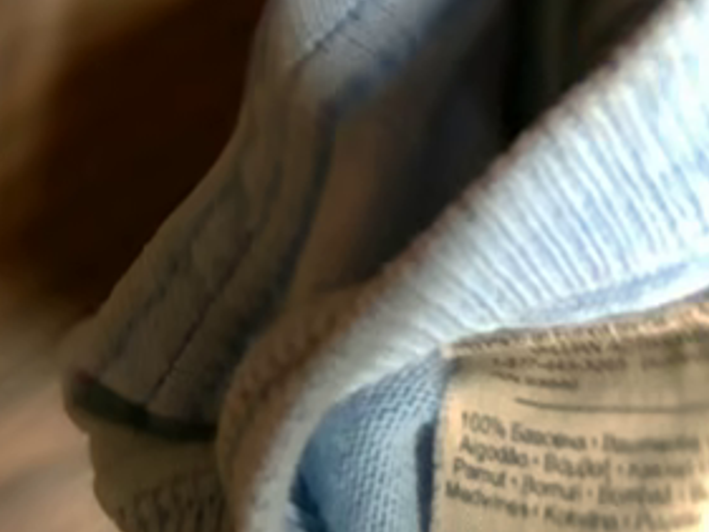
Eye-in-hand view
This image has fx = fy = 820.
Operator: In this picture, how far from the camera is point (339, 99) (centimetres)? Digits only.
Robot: 9.9
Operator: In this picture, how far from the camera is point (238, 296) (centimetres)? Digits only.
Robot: 10.3
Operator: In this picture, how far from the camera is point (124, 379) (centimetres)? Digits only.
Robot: 10.7
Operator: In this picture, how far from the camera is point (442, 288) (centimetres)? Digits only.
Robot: 7.5
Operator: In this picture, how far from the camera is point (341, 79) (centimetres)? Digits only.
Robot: 9.9
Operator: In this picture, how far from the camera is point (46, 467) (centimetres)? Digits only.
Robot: 12.1
